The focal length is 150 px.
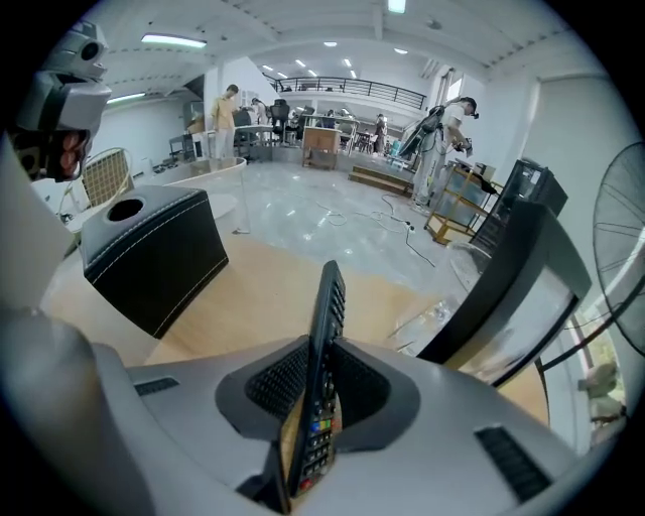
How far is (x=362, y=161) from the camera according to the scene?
8.967ft

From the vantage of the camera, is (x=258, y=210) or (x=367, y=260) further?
(x=258, y=210)

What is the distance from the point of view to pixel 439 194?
66.51 inches

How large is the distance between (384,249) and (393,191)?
5.962 ft

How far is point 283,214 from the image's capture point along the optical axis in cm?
126.3

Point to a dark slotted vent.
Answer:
(509, 462)

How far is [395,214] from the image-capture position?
5.245ft

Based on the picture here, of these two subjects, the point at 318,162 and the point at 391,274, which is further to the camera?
the point at 318,162

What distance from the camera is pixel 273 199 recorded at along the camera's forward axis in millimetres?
1474

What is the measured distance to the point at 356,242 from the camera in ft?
3.559

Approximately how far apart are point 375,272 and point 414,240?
0.681 meters

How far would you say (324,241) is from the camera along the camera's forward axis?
3.421 ft

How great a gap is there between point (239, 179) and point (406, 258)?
1.198 m

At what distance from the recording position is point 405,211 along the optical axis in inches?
68.42

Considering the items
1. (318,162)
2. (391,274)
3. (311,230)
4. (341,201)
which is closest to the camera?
(391,274)

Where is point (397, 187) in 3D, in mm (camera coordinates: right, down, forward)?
(1297, -1226, 2286)

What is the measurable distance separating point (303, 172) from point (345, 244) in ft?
6.555

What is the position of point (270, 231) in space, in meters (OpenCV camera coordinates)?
(-0.381, -0.204, 1.060)
